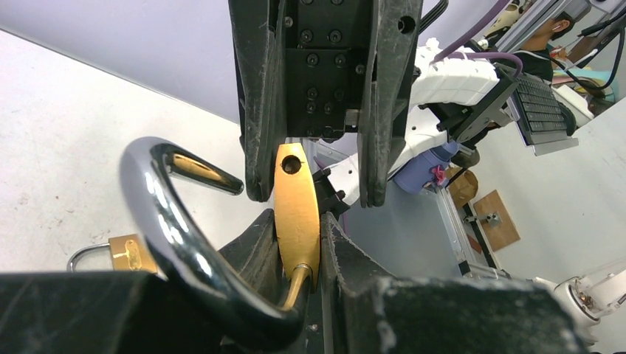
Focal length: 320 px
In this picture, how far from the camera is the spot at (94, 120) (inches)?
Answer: 22.2 in
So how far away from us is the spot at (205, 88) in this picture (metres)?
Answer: 0.738 m
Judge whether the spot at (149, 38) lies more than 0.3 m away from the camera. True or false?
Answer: true
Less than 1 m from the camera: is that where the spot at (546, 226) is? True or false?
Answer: false
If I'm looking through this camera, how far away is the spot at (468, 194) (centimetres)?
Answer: 266.2 cm
